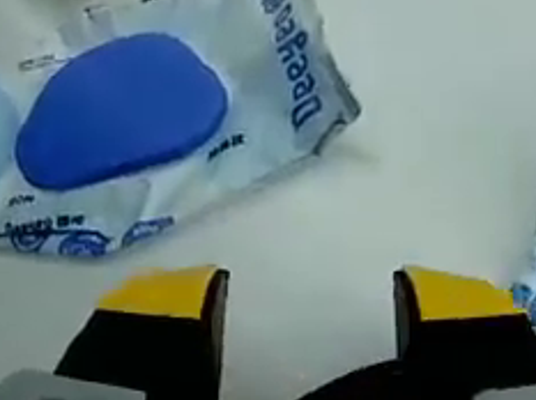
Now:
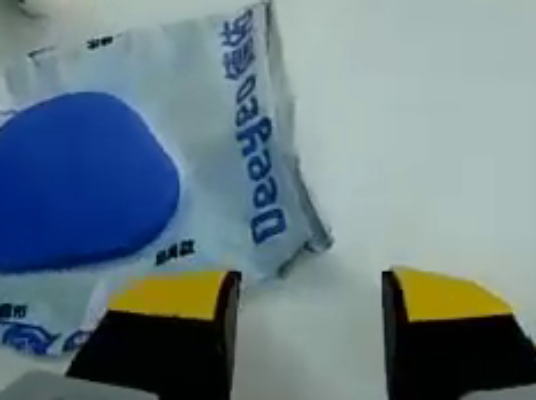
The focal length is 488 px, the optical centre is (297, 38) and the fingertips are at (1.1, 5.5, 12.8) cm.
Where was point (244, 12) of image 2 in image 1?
out of view
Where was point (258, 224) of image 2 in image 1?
[298, 111]
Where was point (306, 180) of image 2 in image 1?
[340, 69]
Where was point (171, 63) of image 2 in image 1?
[215, 7]
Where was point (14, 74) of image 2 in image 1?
[68, 29]
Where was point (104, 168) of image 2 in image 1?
[160, 89]
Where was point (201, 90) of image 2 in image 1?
[243, 24]
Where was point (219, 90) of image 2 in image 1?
[259, 22]
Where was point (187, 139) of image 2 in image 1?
[233, 60]
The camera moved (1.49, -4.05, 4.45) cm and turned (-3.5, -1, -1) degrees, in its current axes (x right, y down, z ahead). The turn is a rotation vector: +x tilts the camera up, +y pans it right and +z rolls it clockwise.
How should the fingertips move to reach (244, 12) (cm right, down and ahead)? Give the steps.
In image 1: out of view, so can't triangulate
Estimated depth: about 19.0 cm
Right of the camera = (x - centre x) * depth / focal length = (244 - 297) * 19.0 / 488 = -2.1 cm
Down from the camera = (y - centre y) * depth / focal length = (12 - 38) * 19.0 / 488 = -1.0 cm
From the fingertips = (right, down, depth) - fingertips = (-2.1, -1.0, 19.0) - (1.1, 5.5, 12.8) = (-3.2, -6.5, 6.2) cm
Between the fingers? no
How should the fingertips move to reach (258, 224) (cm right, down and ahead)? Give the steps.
In image 1: (298, 111)
Lens distortion: small
With the camera's turn undone = (298, 111) rotated by (3.5, 1, 1) degrees = (305, 81)
Disparity in y = 81 - 224 = -143 px
Pixels from centre = 81 - 38 = 43 px
Depth = (focal length * move down - pixels from centre * move ahead) / disparity = (488 * (-4.05) - 43 * 4.45) / (-143) = (-1976.4 - 191.35) / (-143) = -2167.75 / (-143) = 15.2 cm
Right of the camera: about -1.3 cm
Down from the camera: about 6.1 cm
From the fingertips = (right, down, depth) - fingertips = (-1.3, 6.1, 15.2) - (1.1, 5.5, 12.8) = (-2.4, 0.6, 2.4) cm
Between the fingers? no
